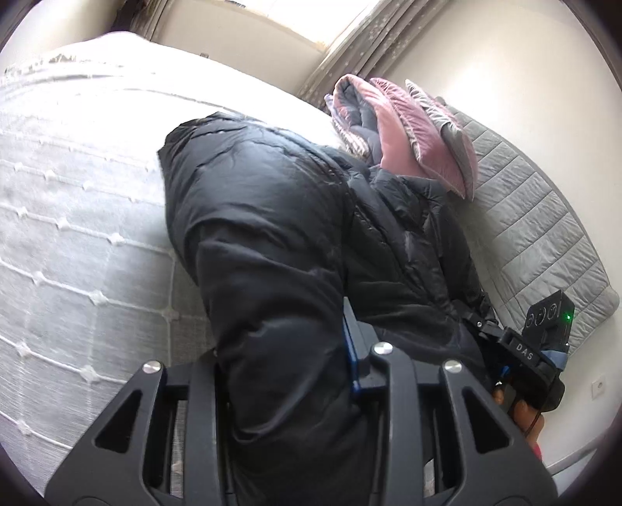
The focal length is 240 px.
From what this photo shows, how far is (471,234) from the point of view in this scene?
956mm

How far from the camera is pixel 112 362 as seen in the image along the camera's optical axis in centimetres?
13.4

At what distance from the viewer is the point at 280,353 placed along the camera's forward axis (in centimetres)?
8.0

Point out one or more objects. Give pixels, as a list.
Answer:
- headboard [544,234]
- white bedspread [78,202]

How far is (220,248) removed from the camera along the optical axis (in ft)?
0.316

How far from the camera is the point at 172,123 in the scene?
15.30 inches

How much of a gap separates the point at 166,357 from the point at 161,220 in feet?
0.529

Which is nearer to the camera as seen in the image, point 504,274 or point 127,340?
point 127,340

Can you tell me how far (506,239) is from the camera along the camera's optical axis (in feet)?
2.600

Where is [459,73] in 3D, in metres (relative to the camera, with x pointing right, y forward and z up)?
(1.272, 1.221, 1.410)

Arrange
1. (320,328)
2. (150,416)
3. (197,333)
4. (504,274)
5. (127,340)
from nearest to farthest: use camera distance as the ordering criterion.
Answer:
1. (150,416)
2. (320,328)
3. (127,340)
4. (197,333)
5. (504,274)

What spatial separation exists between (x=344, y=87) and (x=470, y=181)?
782mm

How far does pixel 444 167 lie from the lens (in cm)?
81.8

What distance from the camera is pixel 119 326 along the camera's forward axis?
15.8 cm

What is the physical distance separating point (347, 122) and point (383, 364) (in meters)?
1.178

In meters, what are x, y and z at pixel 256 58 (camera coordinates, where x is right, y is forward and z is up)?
(-0.414, 1.650, 1.723)

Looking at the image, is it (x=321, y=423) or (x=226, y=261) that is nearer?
(x=321, y=423)

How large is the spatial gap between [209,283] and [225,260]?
12 mm
